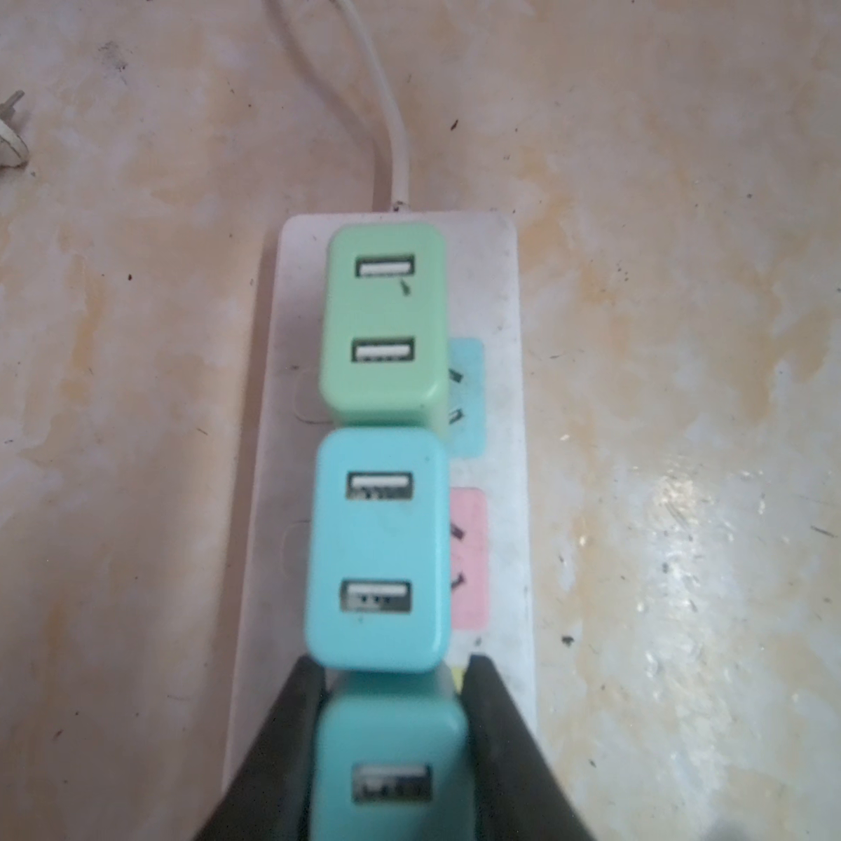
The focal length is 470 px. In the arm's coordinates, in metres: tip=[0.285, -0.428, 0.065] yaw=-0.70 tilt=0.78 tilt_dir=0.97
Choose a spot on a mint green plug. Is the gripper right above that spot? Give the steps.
Mint green plug: pixel (386, 305)
Going straight down, the gripper lands at: (391, 682)
Gap right in the image ≈ 0.002 m
Gap up in the image ≈ 0.068 m
Image right, in the arm's axes = (cos(yaw), sin(yaw)) = (cos(-0.70), sin(-0.70)) = (0.765, -0.644)
Image up, in the arm's axes = (-sin(yaw), cos(yaw)) = (0.644, 0.765)
Move = gap right × image right + gap up × image up = 0.002 × (0.765, -0.644) + 0.068 × (0.644, 0.765) = (0.045, 0.051) m
Target = tip + move = (0.285, -0.428) + (0.045, 0.051) = (0.330, -0.377) m
Distance to move = √(0.045² + 0.051²) = 0.068 m
Lined up (within 0.02 m)? 0.068 ≥ 0.02, so no
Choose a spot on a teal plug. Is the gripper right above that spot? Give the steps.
Teal plug: pixel (391, 737)
Going straight down, the gripper lands at: (391, 682)
Gap right in the image ≈ 0.002 m
Gap up in the image ≈ -0.002 m
Image right, in the arm's axes = (cos(yaw), sin(yaw)) = (cos(-0.70), sin(-0.70)) = (0.765, -0.644)
Image up, in the arm's axes = (-sin(yaw), cos(yaw)) = (0.644, 0.765)
Move = gap right × image right + gap up × image up = 0.002 × (0.765, -0.644) + (-0.002) × (0.644, 0.765) = (0.000, -0.003) m
Target = tip + move = (0.285, -0.428) + (0.000, -0.003) = (0.285, -0.431) m
Distance to move = √(0.000² + (-0.003)²) = 0.003 m
Lined up (within 0.02 m)? 0.003 < 0.02, so yes
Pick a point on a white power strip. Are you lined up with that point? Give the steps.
White power strip: pixel (493, 617)
Going straight down, the gripper lands at: (391, 682)
Gap right in the image ≈ 0.024 m
Gap up in the image ≈ 0.010 m
Image right, in the arm's axes = (cos(yaw), sin(yaw)) = (cos(-0.70), sin(-0.70)) = (0.765, -0.644)
Image up, in the arm's axes = (-sin(yaw), cos(yaw)) = (0.644, 0.765)
Move = gap right × image right + gap up × image up = 0.024 × (0.765, -0.644) + 0.010 × (0.644, 0.765) = (0.025, -0.008) m
Target = tip + move = (0.285, -0.428) + (0.025, -0.008) = (0.310, -0.436) m
Distance to move = √(0.025² + (-0.008)²) = 0.026 m
Lined up (within 0.02 m)? 0.026 ≥ 0.02, so no
